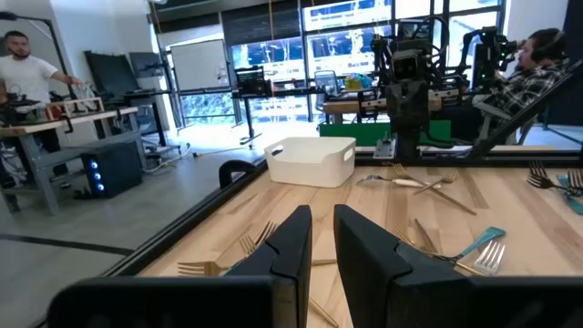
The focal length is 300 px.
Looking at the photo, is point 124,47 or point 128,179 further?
point 124,47

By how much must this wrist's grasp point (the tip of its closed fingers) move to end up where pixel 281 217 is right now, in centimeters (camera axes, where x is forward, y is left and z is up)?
(43.2, 3.3, -7.3)

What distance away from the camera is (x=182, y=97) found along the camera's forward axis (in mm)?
4643

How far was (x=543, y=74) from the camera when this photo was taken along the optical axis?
1.909 metres

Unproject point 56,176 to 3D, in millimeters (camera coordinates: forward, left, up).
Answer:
(3115, 2543, -99)

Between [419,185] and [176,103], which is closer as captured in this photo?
[419,185]

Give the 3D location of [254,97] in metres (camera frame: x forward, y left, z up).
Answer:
(4.004, 0.540, 0.936)

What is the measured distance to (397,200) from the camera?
0.555 meters

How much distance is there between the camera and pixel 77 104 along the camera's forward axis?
3072mm

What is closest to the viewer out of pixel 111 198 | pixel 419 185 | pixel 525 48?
pixel 419 185

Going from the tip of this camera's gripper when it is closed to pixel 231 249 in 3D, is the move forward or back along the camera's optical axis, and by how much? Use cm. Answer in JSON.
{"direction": "forward", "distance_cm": 35.0}

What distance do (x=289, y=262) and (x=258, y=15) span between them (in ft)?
14.997

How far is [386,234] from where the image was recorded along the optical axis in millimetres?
80

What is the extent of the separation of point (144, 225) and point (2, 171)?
5.696ft

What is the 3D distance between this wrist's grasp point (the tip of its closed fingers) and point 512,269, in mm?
367

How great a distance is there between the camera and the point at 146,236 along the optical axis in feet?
7.295

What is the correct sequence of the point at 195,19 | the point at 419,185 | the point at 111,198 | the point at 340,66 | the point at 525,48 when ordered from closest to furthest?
the point at 419,185 → the point at 525,48 → the point at 111,198 → the point at 340,66 → the point at 195,19

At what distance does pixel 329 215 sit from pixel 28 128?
2.915 meters

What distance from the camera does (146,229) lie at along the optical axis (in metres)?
2.336

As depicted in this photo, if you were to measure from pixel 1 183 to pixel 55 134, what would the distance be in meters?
0.708

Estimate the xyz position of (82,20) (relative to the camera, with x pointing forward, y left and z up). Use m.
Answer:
(3.675, 2.669, 1.844)

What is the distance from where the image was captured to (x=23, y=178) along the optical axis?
9.496 ft

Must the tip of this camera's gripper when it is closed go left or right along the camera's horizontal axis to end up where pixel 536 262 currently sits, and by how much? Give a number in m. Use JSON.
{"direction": "right", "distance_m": 0.288}

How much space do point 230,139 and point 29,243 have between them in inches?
103.98

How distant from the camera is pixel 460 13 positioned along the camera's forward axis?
3.536m

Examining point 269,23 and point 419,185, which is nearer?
point 419,185

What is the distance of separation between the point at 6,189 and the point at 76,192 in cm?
56.9
